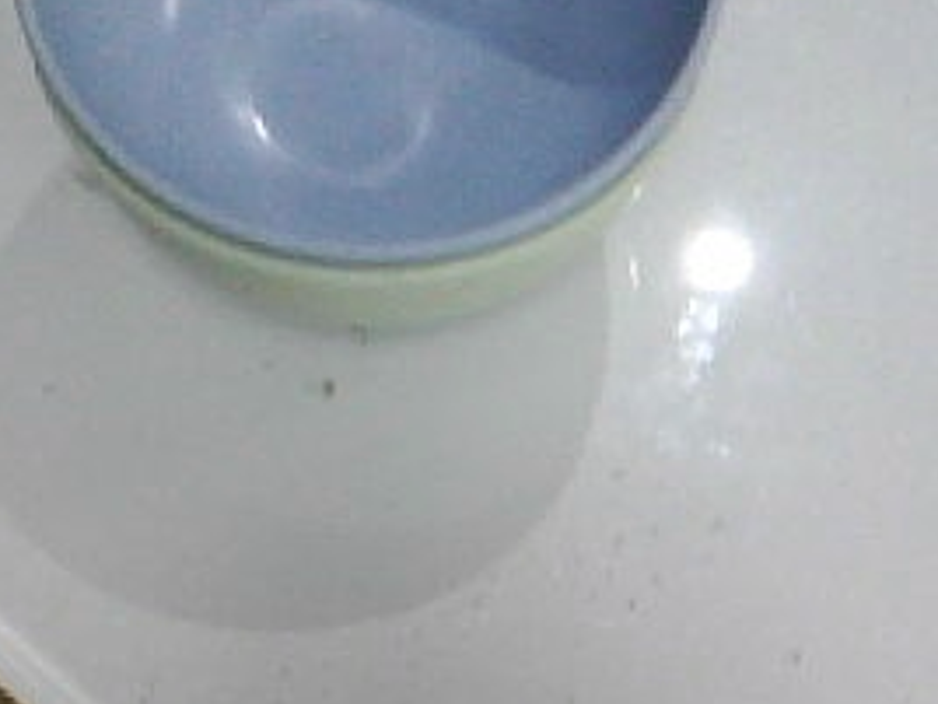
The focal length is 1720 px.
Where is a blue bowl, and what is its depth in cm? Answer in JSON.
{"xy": [355, 22], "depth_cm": 38.1}
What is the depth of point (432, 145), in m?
0.371
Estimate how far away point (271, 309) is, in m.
0.377
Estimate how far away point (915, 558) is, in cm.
35.7
